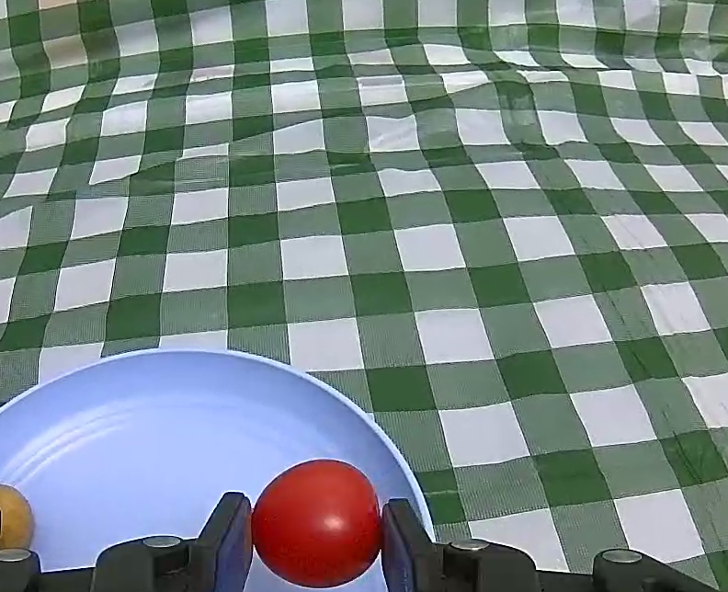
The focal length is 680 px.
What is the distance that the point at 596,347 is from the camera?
31.6 cm

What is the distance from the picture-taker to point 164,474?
0.849 feet

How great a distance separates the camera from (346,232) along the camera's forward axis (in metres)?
0.372

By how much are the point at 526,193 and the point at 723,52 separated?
34.0 centimetres

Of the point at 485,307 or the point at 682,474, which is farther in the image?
the point at 485,307

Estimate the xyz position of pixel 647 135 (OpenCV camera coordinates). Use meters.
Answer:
(0.207, -0.119, 0.462)

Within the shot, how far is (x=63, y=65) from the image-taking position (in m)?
0.512

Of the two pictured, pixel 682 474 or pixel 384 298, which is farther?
pixel 384 298

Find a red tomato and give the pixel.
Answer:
[317, 522]

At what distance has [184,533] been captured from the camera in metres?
0.241

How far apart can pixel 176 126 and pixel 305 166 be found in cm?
11.0

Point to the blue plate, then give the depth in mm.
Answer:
(159,416), 275 mm

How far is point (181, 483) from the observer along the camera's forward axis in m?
0.256

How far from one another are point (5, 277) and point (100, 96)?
201mm

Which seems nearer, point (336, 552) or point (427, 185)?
point (336, 552)

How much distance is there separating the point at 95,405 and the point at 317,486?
6.73 inches

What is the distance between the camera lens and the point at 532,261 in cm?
35.8

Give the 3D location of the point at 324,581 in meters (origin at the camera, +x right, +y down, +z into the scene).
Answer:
(-0.008, 0.059, 0.133)

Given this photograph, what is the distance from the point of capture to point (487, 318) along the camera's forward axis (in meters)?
0.332
